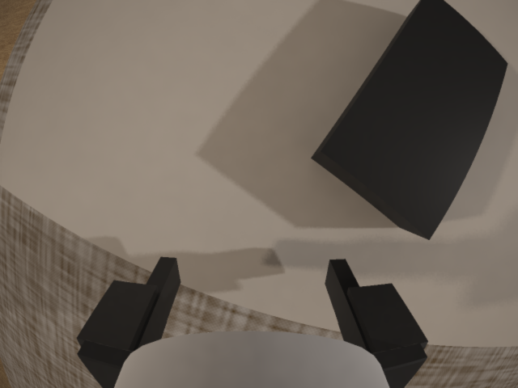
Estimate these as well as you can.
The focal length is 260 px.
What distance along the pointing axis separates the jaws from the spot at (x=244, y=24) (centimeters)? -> 5 centimeters
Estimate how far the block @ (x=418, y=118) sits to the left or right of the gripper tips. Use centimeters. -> 6 centimeters to the right
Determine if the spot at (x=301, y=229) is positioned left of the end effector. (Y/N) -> N
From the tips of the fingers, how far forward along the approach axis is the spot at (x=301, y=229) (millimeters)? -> 19 millimeters
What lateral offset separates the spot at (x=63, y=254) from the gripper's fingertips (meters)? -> 0.12 meters to the left
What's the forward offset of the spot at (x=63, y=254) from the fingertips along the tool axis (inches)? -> 1 inch
